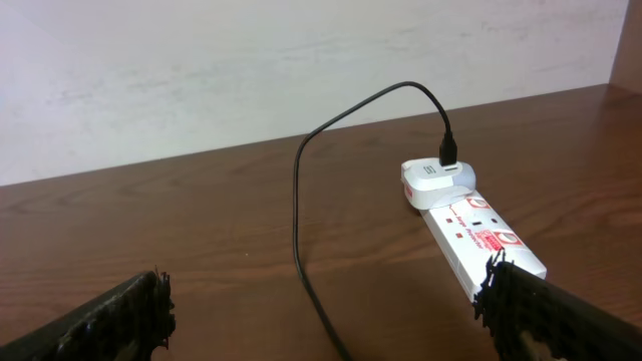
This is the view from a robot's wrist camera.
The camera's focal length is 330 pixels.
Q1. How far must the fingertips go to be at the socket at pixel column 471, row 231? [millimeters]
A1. 255 millimeters

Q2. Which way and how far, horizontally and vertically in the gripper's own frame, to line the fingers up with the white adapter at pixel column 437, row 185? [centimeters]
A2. 12.4 centimeters right / 7.7 centimeters down

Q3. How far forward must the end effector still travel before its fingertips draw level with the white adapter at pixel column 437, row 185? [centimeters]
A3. 23.7 centimeters

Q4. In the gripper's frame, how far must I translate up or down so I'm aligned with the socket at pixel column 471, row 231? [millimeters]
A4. 100 millimeters down

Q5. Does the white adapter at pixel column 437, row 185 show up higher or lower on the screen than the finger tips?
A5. higher

